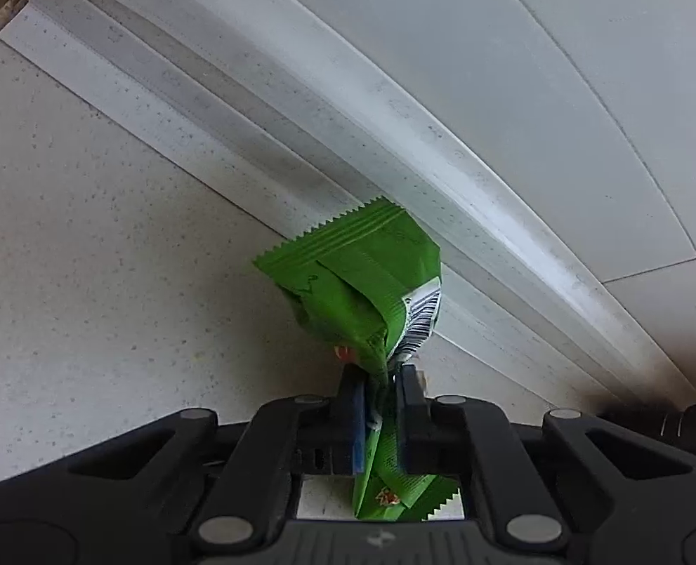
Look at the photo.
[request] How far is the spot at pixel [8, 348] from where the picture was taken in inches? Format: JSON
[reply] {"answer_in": 4.7}
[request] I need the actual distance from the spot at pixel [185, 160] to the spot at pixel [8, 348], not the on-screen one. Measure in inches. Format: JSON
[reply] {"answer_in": 3.2}
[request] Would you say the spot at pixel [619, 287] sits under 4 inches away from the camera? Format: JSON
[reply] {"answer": false}
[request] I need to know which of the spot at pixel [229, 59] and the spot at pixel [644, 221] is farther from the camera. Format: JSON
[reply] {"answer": "spot at pixel [644, 221]"}
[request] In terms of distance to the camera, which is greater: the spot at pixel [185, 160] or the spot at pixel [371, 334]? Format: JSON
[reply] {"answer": "spot at pixel [185, 160]"}
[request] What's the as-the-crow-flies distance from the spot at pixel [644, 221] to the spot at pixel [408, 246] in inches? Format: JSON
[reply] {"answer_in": 4.2}
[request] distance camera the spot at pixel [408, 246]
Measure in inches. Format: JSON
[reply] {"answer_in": 5.1}
